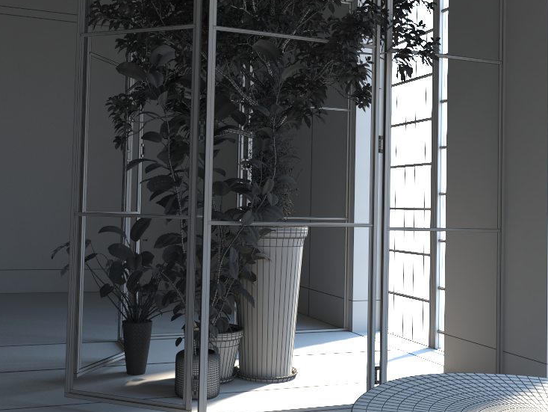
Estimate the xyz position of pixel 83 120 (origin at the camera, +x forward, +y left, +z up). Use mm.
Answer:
(4422, 1298, 579)

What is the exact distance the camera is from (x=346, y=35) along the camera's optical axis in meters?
3.98

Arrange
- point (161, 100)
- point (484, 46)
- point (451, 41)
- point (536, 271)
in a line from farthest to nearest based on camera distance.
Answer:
point (451, 41) > point (484, 46) > point (536, 271) > point (161, 100)

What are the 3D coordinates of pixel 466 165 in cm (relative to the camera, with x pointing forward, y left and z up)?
(490, -140, 30)

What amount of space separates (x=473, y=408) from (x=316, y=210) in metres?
4.65

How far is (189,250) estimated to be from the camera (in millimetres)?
3744

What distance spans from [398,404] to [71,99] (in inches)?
288

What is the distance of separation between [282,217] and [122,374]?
1855mm

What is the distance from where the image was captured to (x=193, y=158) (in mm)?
3731

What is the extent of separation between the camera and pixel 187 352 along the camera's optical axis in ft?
12.3

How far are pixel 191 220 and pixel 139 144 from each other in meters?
1.65

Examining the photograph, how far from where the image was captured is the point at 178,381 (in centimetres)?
425

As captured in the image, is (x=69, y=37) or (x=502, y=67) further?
(x=69, y=37)

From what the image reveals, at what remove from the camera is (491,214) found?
4.66 meters

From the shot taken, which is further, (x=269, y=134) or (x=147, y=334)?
(x=147, y=334)

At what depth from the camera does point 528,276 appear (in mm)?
4351

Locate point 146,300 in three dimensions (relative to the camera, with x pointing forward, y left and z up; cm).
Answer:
(482, 93, -69)

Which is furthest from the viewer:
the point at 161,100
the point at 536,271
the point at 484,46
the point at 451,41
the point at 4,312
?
the point at 4,312

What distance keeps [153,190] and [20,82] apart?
4977 mm

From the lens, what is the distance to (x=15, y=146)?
877 centimetres

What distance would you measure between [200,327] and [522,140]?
7.90 ft

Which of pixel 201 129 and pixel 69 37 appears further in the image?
pixel 69 37

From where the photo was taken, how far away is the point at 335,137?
23.5ft
